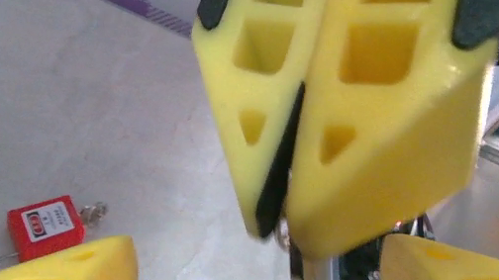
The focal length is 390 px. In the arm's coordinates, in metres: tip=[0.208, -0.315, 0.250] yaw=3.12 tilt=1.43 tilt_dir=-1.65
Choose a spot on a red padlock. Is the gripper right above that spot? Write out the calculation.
Red padlock: pixel (45, 226)
Going straight down, the gripper lands at: (258, 257)
Error right in the picture ≈ -0.088 m
Error up in the picture ≈ 0.134 m
Picture right, in the arm's axes = (cos(yaw), sin(yaw)) = (cos(3.12), sin(3.12)) = (-1.000, 0.022)
Picture up, in the arm's axes = (-sin(yaw), cos(yaw)) = (-0.022, -1.000)
Move = error right × picture right + error up × picture up = -0.088 × (-1.000, 0.022) + 0.134 × (-0.022, -1.000) = (0.085, -0.136) m
Goal = tip + move = (0.208, -0.315) + (0.085, -0.136) = (0.293, -0.451) m
Distance to move = √(0.085² + (-0.136)²) = 0.160 m
Lined up (within 0.02 m)? 0.160 ≥ 0.02, so no
